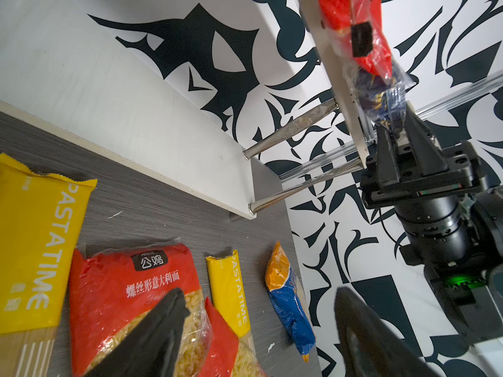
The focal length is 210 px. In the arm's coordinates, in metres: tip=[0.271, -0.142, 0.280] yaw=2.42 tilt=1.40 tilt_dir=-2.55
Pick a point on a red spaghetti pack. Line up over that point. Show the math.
Red spaghetti pack: pixel (121, 281)
Spot straight below the gripper: (36, 356)
Offset right in the picture ≈ 0.034 m
Offset up in the picture ≈ 0.067 m
Picture right, in the arm's axes = (cos(yaw), sin(yaw)) = (cos(2.42), sin(2.42)) = (-0.751, 0.661)
Picture up, in the arm's axes = (-sin(yaw), cos(yaw)) = (-0.661, -0.751)
Move = offset right × picture right + offset up × picture up = 0.034 × (-0.751, 0.661) + 0.067 × (-0.661, -0.751) = (-0.070, -0.028) m
New position = tip + move = (0.271, -0.142) + (-0.070, -0.028) = (0.201, -0.170) m
Distance to move = √((-0.070)² + (-0.028)²) = 0.075 m
Already lined up (within 0.02 m)? 0.075 ≥ 0.02, so no
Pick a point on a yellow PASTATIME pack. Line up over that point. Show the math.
Yellow PASTATIME pack: pixel (8, 272)
Spot straight below the gripper: (36, 356)
Offset right in the picture ≈ -0.056 m
Offset up in the picture ≈ 0.050 m
Picture right, in the arm's axes = (cos(yaw), sin(yaw)) = (cos(2.42), sin(2.42)) = (-0.751, 0.661)
Picture up, in the arm's axes = (-sin(yaw), cos(yaw)) = (-0.661, -0.751)
Move = offset right × picture right + offset up × picture up = -0.056 × (-0.751, 0.661) + 0.050 × (-0.661, -0.751) = (0.009, -0.075) m
New position = tip + move = (0.271, -0.142) + (0.009, -0.075) = (0.280, -0.217) m
Distance to move = √(0.009² + (-0.075)²) = 0.076 m
Already lined up (within 0.02 m)? 0.076 ≥ 0.02, so no
